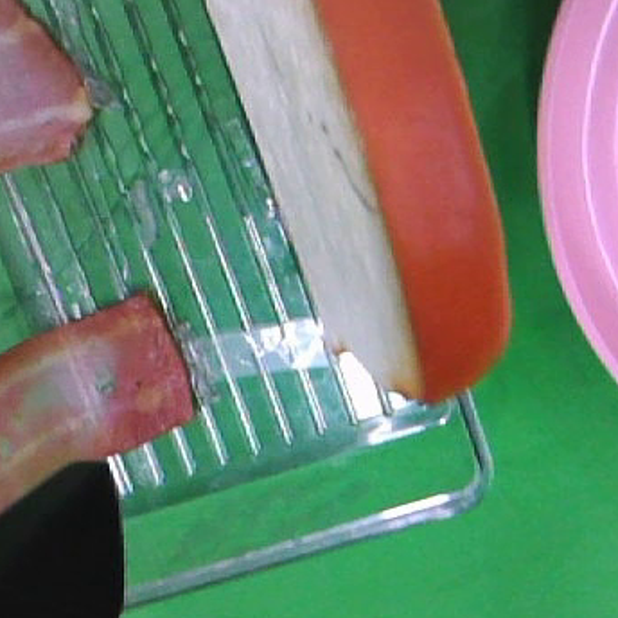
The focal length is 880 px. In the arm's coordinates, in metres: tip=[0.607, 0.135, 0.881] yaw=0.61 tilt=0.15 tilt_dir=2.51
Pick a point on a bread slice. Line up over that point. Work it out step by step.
Bread slice: at (322, 4)
Where the gripper would land: (409, 286)
Offset right in the image ≈ -0.012 m
Offset up in the image ≈ 0.070 m
Image right, in the arm's axes = (cos(yaw), sin(yaw)) = (cos(0.61), sin(0.61)) = (0.820, 0.573)
Image up, in the arm's axes = (-sin(yaw), cos(yaw)) = (-0.573, 0.820)
Move = offset right * image right + offset up * image up = -0.012 * (0.820, 0.573) + 0.070 * (-0.573, 0.820) = (-0.050, 0.051) m
New position = tip + move = (0.607, 0.135) + (-0.050, 0.051) = (0.557, 0.186) m
Distance to move = sqrt((-0.050)^2 + 0.051^2) = 0.071 m
Lined up before the move (within 0.02 m)? 0.071 >= 0.02, so no
